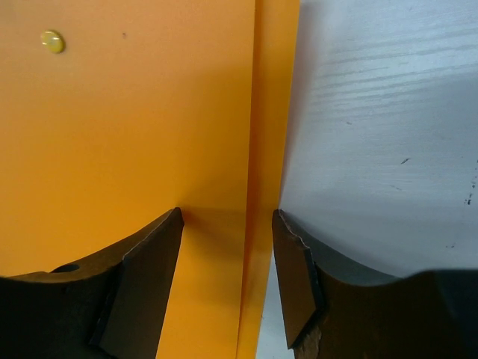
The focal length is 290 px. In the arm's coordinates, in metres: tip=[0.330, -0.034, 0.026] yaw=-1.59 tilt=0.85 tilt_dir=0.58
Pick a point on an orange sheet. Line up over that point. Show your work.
Orange sheet: pixel (125, 126)
Where the gripper would land: (226, 216)
Gap right in the picture ~ -0.041 m
Gap up in the picture ~ 0.044 m
Picture right, in the arm's axes = (cos(yaw), sin(yaw)) = (cos(-1.59), sin(-1.59)) = (-0.019, -1.000)
Picture up, in the arm's axes = (-sin(yaw), cos(yaw)) = (1.000, -0.019)
Move = gap right * picture right + gap up * picture up = -0.041 * (-0.019, -1.000) + 0.044 * (1.000, -0.019) = (0.045, 0.040) m
New position = tip + move = (0.330, -0.034) + (0.045, 0.040) = (0.375, 0.006) m
Distance to move = sqrt(0.045**2 + 0.040**2) = 0.060 m
Lined up before the move (within 0.02 m)? 0.060 >= 0.02, so no
